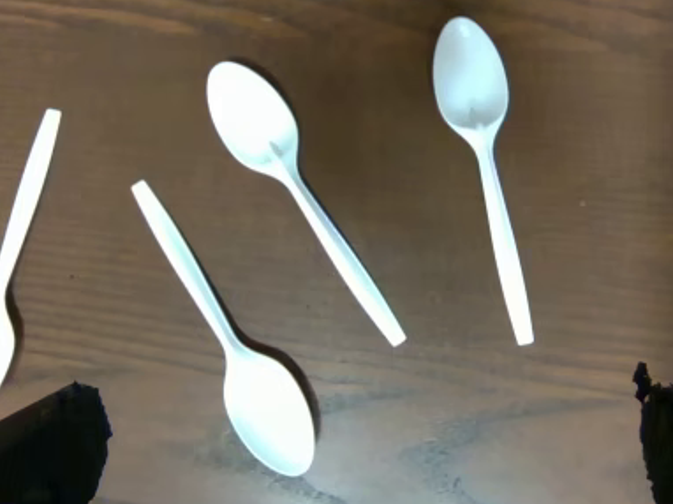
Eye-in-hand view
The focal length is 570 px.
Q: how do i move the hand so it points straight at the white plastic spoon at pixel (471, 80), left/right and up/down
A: right by 5.3 centimeters, up by 0.5 centimeters
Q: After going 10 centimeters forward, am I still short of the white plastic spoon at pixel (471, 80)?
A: yes
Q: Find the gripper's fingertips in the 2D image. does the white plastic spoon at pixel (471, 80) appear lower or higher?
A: higher
